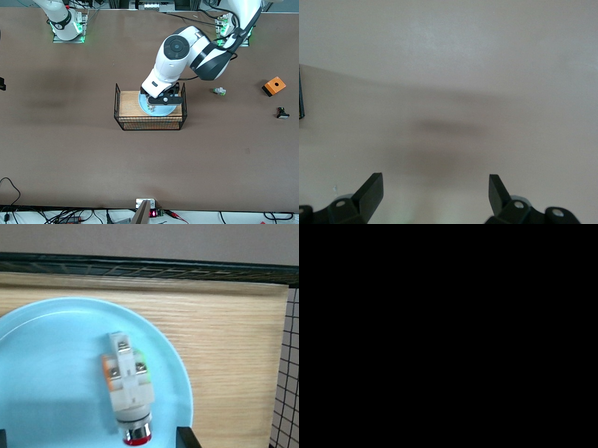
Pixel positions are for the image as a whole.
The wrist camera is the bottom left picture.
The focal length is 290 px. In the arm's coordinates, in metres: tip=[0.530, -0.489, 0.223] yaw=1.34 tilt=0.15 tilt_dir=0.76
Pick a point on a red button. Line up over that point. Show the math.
Red button: at (127, 386)
Going straight down, the gripper lands at: (87, 388)
Gap right in the image ≈ 0.027 m
Gap up in the image ≈ 0.013 m
Image right, in the arm's axes = (cos(yaw), sin(yaw)) = (cos(1.34), sin(1.34)) = (0.229, 0.973)
Image up, in the arm's axes = (-sin(yaw), cos(yaw)) = (-0.973, 0.229)
Move = gap right · image right + gap up · image up = 0.027 · (0.229, 0.973) + 0.013 · (-0.973, 0.229) = (-0.006, 0.029) m
New position = tip + move = (0.530, -0.489) + (-0.006, 0.029) = (0.524, -0.460) m
Length of the move = √((-0.006)² + 0.029²) = 0.030 m
Already lined up (within 0.02 m)? 0.030 ≥ 0.02, so no
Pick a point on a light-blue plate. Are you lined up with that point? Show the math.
Light-blue plate: at (35, 382)
Going straight down, the gripper lands at: (87, 388)
Gap right in the image ≈ -0.042 m
Gap up in the image ≈ 0.008 m
Image right, in the arm's axes = (cos(yaw), sin(yaw)) = (cos(1.34), sin(1.34)) = (0.229, 0.973)
Image up, in the arm's axes = (-sin(yaw), cos(yaw)) = (-0.973, 0.229)
Move = gap right · image right + gap up · image up = -0.042 · (0.229, 0.973) + 0.008 · (-0.973, 0.229) = (-0.017, -0.039) m
New position = tip + move = (0.530, -0.489) + (-0.017, -0.039) = (0.513, -0.528) m
Length of the move = √((-0.017)² + (-0.039)²) = 0.043 m
Lined up (within 0.02 m)? 0.043 ≥ 0.02, so no
